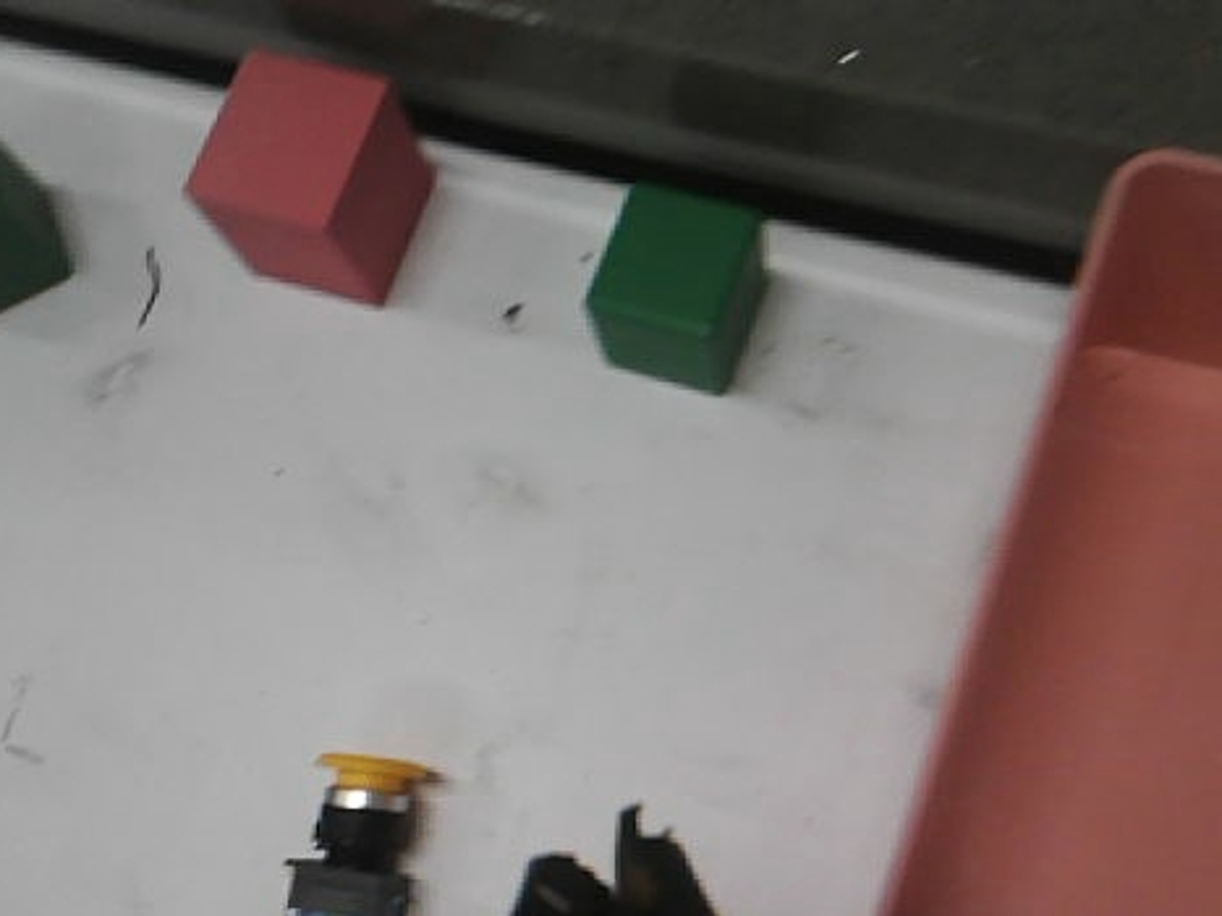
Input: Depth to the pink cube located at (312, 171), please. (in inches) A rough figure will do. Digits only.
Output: 18
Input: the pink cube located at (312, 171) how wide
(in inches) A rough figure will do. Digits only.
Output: 3
